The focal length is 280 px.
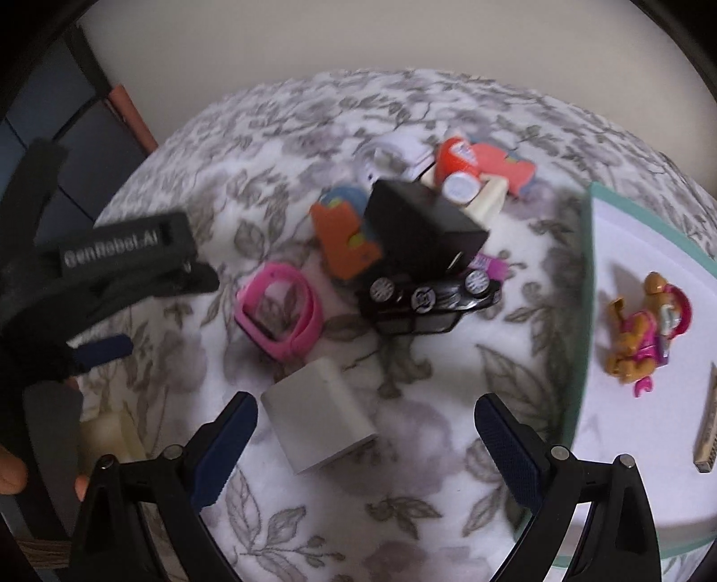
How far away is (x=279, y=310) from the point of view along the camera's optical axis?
16.9 centimetres

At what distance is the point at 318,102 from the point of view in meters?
0.309

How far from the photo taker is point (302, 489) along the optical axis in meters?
0.121

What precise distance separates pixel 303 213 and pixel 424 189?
0.104m

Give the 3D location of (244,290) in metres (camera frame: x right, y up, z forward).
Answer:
(-0.075, 0.016, 0.162)

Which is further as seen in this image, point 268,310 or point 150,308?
point 150,308

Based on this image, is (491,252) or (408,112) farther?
(408,112)

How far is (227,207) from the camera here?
231mm

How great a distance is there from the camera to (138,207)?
1.042ft

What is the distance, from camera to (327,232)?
0.162 m

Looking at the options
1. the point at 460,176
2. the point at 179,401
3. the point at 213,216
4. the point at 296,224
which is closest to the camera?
the point at 460,176

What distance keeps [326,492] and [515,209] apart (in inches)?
8.46

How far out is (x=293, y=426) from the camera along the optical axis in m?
0.112

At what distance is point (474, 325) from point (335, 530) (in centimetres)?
13.2

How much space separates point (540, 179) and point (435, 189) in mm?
115

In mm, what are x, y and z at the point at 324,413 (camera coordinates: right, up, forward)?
(-17, -42, 113)

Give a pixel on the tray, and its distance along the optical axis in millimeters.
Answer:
(587, 358), 98 millimeters

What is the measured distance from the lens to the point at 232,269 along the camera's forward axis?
193 mm
